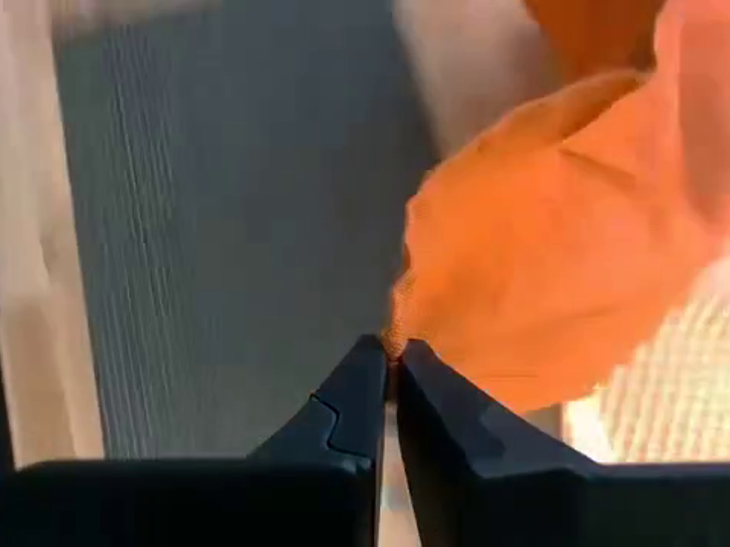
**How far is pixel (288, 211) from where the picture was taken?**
Maybe 43.6 centimetres.

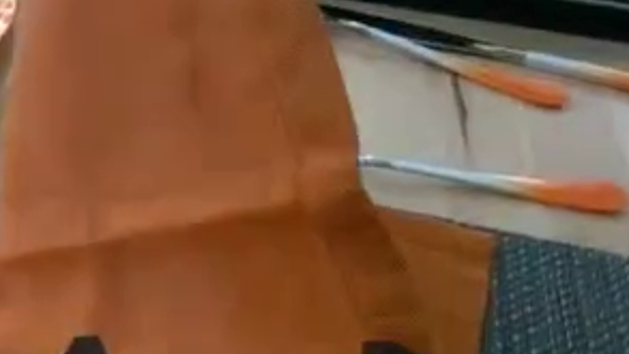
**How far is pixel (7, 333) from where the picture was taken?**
Maybe 23.0 centimetres.

